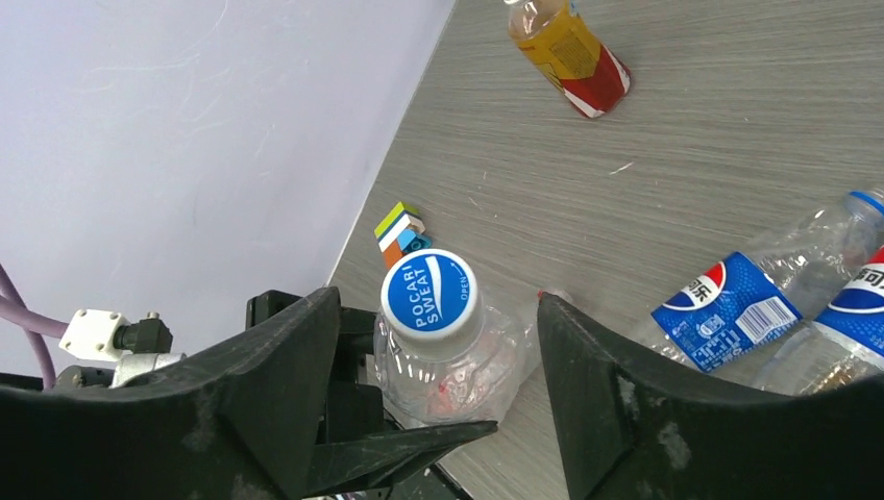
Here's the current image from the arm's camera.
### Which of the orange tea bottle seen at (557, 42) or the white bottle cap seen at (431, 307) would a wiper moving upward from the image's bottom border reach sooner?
The white bottle cap.

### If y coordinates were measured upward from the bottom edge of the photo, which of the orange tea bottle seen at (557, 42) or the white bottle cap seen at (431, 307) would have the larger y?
The orange tea bottle.

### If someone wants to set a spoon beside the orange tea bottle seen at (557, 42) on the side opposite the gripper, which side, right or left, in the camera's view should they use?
Right.

